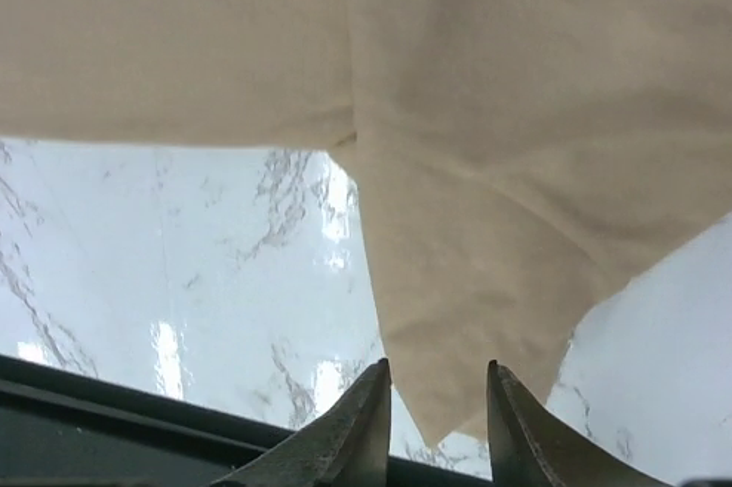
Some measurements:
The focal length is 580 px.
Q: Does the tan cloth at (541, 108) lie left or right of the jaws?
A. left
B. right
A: B.
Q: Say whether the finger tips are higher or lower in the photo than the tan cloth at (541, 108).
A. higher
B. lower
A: B.
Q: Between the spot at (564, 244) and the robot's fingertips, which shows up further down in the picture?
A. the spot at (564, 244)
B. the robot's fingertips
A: B.
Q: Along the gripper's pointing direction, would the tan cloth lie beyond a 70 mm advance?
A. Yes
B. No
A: A.
